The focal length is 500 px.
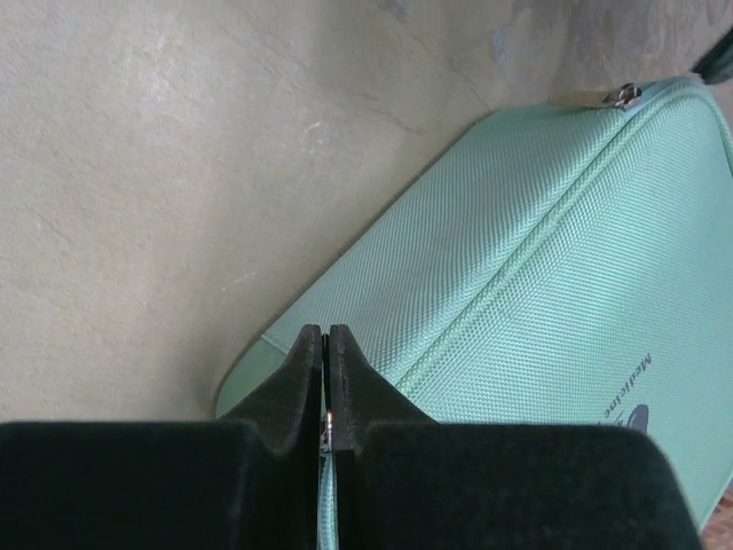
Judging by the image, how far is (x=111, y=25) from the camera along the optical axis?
17.8 centimetres

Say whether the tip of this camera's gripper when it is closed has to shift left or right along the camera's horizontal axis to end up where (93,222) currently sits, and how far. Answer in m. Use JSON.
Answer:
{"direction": "left", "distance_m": 0.093}

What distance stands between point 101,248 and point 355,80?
13.6cm

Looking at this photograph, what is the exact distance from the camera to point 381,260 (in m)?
0.21

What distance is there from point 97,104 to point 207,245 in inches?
2.66

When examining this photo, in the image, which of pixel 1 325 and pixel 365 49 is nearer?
pixel 1 325

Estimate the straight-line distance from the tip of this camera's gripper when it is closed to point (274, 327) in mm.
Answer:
76

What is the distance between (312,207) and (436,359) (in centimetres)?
10.1

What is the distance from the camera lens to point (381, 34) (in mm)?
239

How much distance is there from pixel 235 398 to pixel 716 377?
0.24 metres

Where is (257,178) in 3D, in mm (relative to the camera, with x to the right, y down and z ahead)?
(-48, -42, 216)

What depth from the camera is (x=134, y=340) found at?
198 millimetres

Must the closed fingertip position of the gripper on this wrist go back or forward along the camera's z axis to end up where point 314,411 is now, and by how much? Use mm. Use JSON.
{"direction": "back", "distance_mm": 67}

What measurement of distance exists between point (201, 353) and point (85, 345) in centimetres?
4.7

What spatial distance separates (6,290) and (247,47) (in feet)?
0.44

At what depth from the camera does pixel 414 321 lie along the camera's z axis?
173mm

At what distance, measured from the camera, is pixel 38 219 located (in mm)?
174

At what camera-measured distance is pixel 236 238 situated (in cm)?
21.6

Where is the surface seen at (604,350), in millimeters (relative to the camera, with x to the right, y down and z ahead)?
(95, 30, 206)

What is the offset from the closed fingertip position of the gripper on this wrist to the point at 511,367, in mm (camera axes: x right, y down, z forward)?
(64, 15, 33)

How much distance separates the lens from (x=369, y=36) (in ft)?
0.77

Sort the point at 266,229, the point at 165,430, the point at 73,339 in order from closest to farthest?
the point at 165,430
the point at 73,339
the point at 266,229

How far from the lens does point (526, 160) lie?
20.9 centimetres

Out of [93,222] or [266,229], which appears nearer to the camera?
[93,222]

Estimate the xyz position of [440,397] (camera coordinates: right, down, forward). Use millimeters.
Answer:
(24, 41, 167)

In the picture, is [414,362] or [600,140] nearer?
[414,362]

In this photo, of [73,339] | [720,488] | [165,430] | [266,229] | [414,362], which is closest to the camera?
[165,430]
